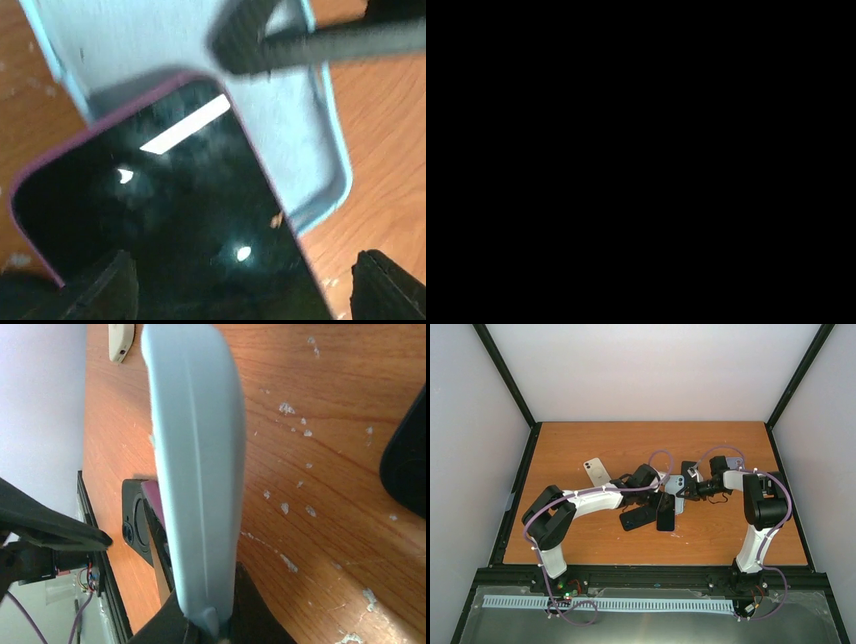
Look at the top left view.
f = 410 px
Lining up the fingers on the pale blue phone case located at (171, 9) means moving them 2.2 centimetres left and 5.2 centimetres up.
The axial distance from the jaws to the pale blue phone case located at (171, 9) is 5.4 centimetres.
